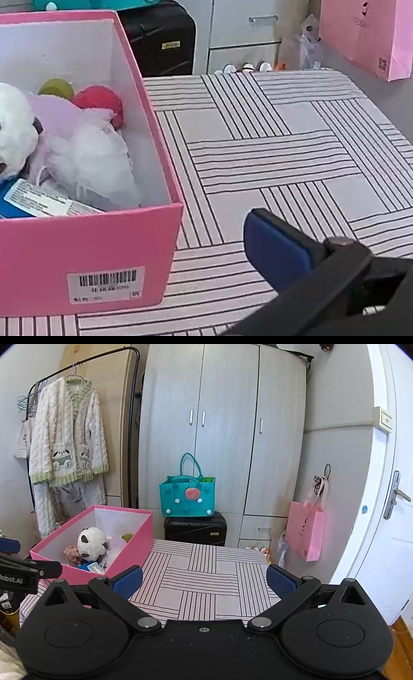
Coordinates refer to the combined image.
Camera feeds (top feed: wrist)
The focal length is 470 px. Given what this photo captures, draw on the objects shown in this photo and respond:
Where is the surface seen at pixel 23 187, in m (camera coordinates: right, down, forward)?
(-0.147, 0.018, 0.358)

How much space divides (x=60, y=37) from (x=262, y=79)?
0.275 m

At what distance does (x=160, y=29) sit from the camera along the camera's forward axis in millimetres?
1014

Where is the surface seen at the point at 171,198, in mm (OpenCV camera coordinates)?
(-21, 18, 280)

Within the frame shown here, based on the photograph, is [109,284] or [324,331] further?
[109,284]

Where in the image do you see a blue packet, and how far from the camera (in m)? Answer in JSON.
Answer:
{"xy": [5, 203], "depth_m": 0.343}

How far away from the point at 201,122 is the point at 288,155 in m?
0.105

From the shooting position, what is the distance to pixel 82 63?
0.482 m

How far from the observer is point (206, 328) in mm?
325

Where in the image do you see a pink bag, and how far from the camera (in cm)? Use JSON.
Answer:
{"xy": [372, 10], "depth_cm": 102.5}

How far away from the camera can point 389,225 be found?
16.98 inches

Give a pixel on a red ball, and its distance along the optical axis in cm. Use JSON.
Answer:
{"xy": [100, 101], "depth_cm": 45.3}

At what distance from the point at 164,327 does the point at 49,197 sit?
5.45 inches

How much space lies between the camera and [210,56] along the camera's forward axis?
54.67 inches

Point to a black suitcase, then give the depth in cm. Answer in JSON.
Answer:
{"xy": [164, 35], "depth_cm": 102.5}

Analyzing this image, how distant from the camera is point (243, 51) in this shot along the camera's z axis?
1.423m

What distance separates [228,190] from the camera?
17.38 inches

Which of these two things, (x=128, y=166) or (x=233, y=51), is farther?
(x=233, y=51)

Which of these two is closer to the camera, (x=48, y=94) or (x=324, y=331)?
(x=324, y=331)

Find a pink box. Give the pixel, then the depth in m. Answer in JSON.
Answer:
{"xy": [23, 263], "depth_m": 0.257}

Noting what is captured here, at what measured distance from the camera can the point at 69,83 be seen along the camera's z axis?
477mm

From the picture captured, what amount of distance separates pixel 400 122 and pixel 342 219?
0.774 meters

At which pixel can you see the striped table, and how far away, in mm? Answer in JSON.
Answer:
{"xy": [310, 157], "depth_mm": 497}
